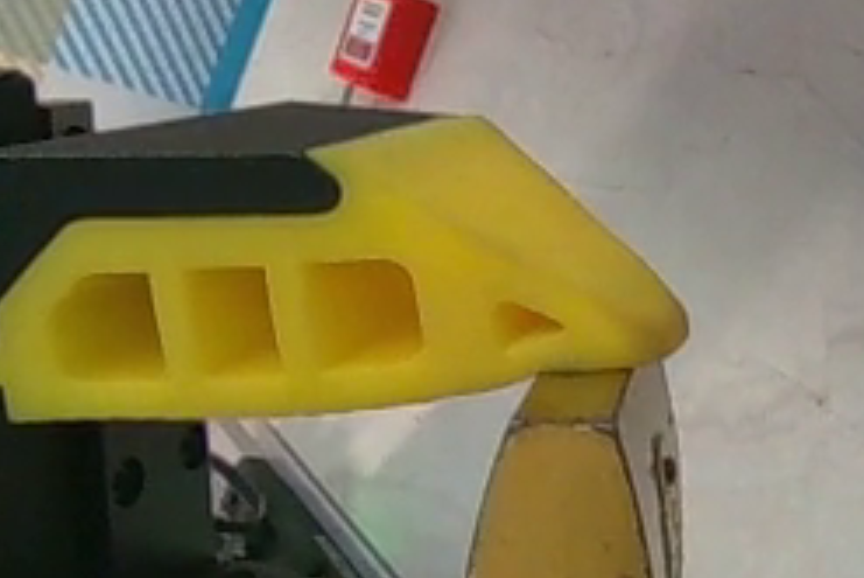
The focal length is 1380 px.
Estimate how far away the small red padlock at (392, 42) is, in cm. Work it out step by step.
Actual size ≈ 3.8 cm
Endpoints: (343, 25), (422, 53)
Apparent size = √((422 - 343)² + (53 - 25)²) = 84 px
Distance from the camera = focal length · actual size / apparent size = 1380 · 3.8 / 84 = 62.4 cm
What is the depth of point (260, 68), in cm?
70.5
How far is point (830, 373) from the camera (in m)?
0.40
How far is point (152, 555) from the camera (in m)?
0.19
